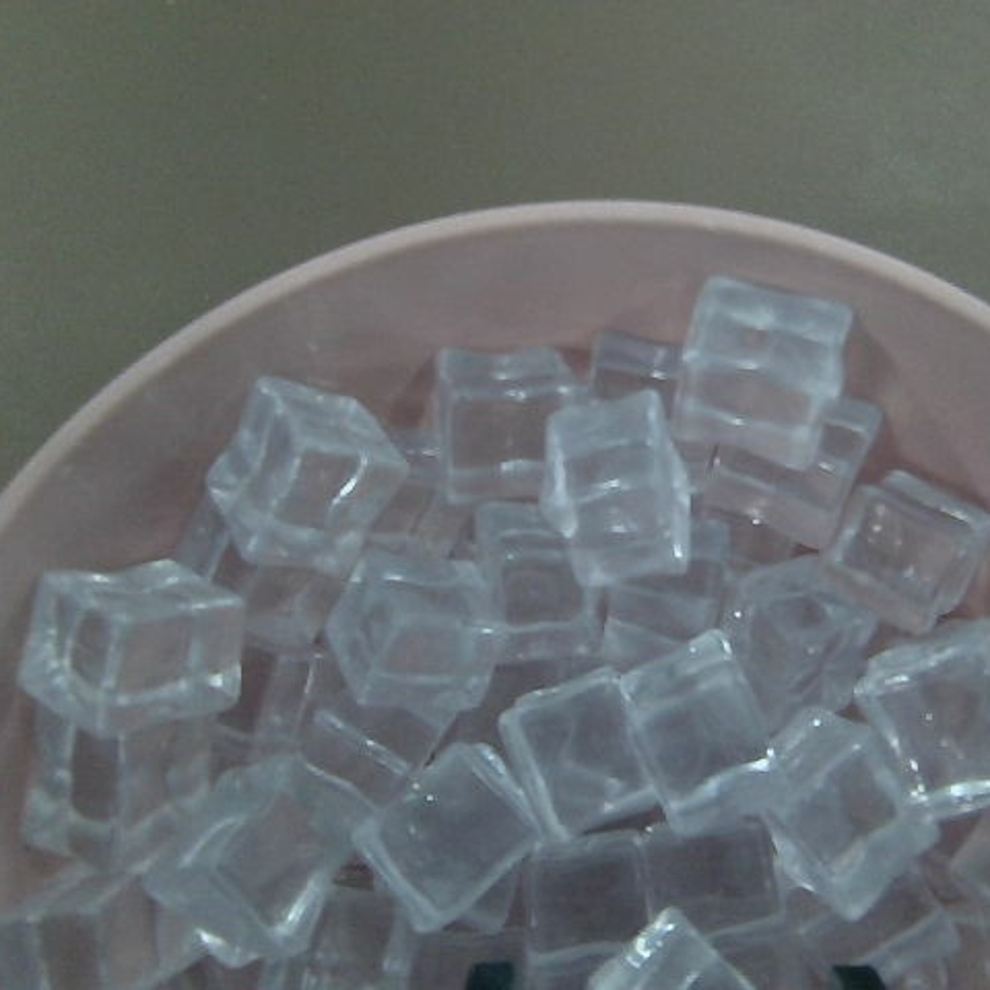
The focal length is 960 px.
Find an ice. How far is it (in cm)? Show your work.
Pixel: (135, 648)
Edges: (130, 568), (130, 731)
Span in the image = 731 − 568 = 163 px
Actual span ≈ 2.5 cm
Distance = focal length × actual span ÷ span in the image = 960 × 2.5 ÷ 163 = 14.7 cm
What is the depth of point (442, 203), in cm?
25.5
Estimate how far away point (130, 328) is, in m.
0.246
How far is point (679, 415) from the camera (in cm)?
15.7
